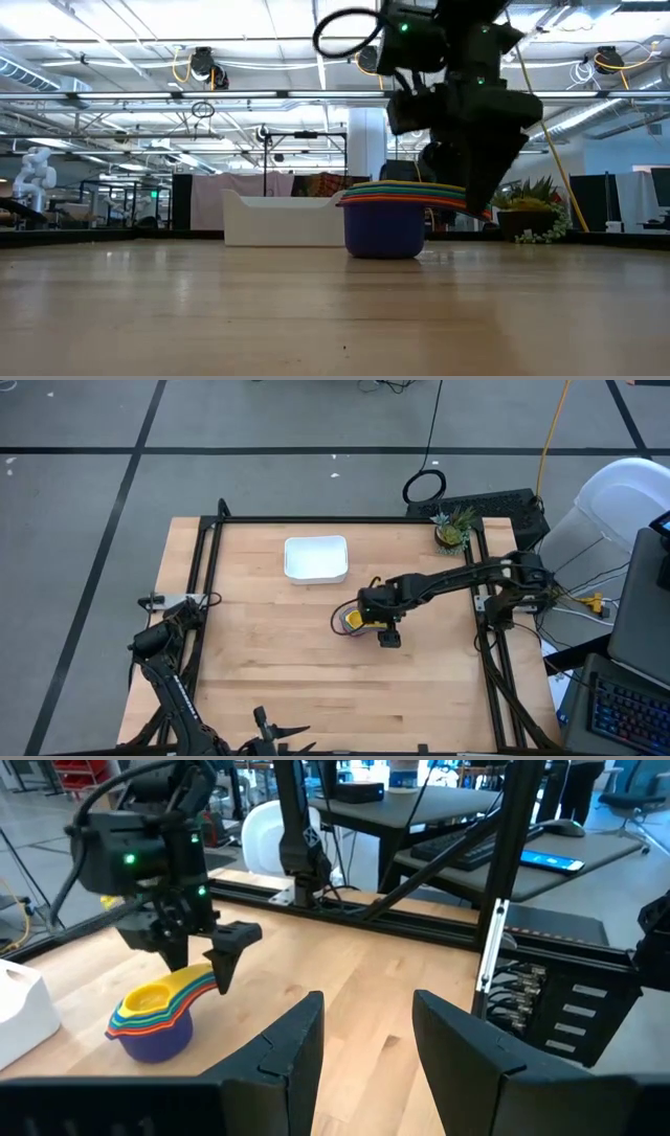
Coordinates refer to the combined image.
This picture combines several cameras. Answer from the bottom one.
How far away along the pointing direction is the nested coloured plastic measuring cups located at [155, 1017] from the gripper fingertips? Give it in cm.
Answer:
approximately 23.5 cm
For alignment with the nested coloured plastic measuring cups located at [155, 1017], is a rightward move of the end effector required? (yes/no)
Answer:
no
